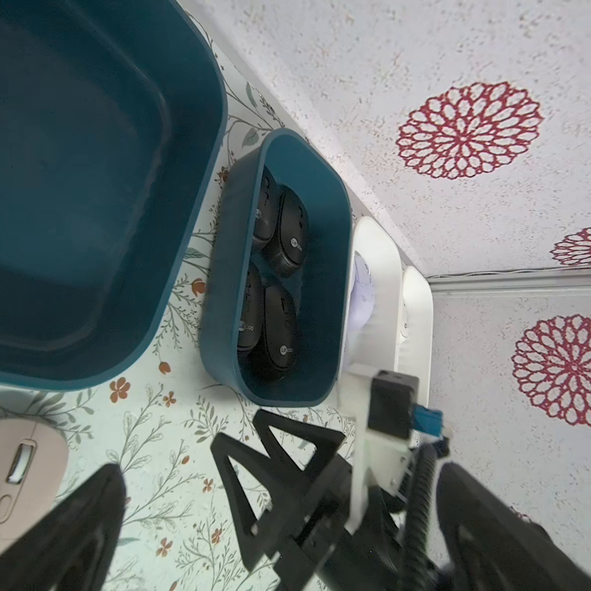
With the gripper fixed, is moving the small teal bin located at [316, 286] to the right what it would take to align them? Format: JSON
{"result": false}
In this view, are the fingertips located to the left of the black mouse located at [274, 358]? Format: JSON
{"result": false}
